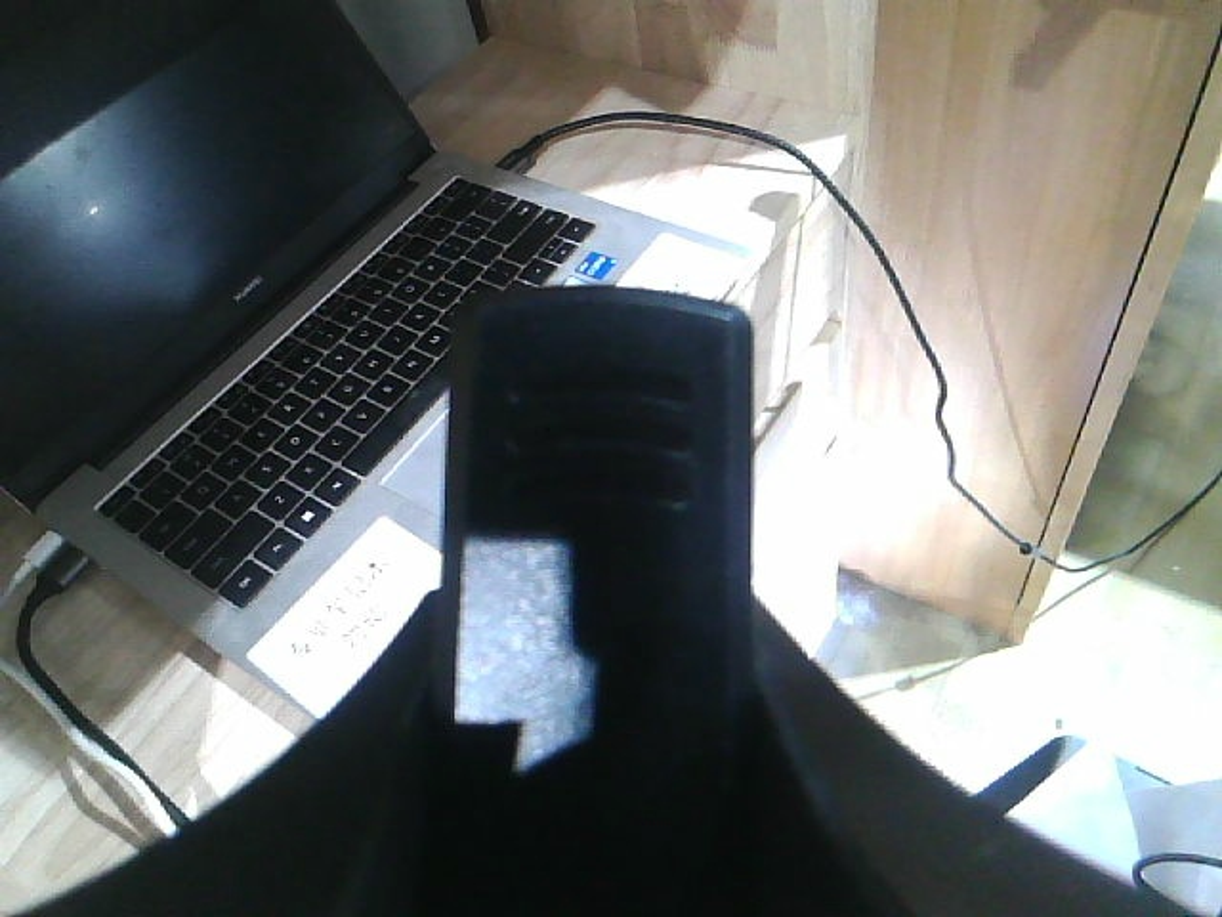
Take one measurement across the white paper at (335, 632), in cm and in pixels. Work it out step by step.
True span ≈ 8.0 cm
Opposite edges: (283, 687), (423, 541)
Span in the image = √((423 − 283)² + (687 − 541)²) = 202 px
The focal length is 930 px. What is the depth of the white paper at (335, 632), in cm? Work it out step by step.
Depth = focal length × true span ÷ span in the image = 930 × 8.0 ÷ 202 = 36.8 cm
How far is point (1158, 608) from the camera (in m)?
1.169
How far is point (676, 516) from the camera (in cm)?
9.8
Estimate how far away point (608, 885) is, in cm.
9.4
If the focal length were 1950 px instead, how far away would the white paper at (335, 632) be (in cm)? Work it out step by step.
Depth = focal length × true span ÷ span in the image = 1950 × 8.0 ÷ 202 = 77.2 cm
